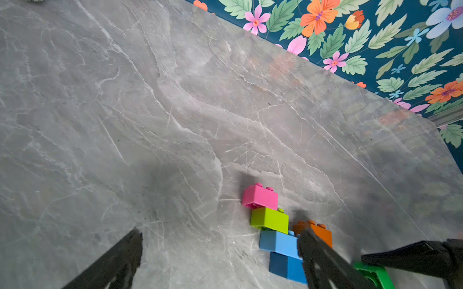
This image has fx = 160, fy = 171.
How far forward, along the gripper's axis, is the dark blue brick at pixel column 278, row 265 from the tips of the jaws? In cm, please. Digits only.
4.1
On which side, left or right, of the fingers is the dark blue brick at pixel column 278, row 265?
right
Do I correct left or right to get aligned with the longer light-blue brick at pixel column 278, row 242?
right
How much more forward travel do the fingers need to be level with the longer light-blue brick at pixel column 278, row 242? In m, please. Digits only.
0.048
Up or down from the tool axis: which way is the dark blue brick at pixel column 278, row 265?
down
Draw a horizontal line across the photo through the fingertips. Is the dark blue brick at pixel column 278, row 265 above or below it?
below
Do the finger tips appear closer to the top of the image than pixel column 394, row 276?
yes
